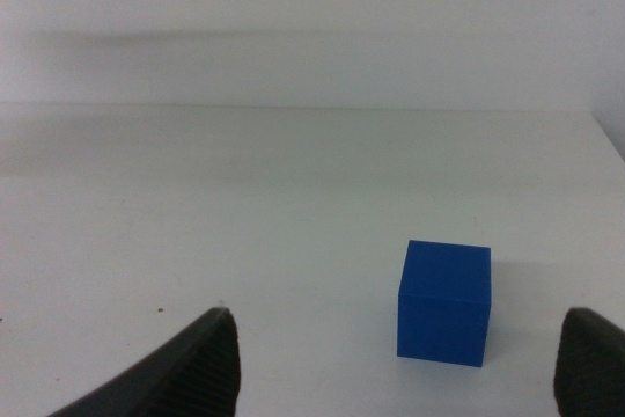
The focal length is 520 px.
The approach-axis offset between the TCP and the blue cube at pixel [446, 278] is 0.158 m.
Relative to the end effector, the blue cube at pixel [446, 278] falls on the right.
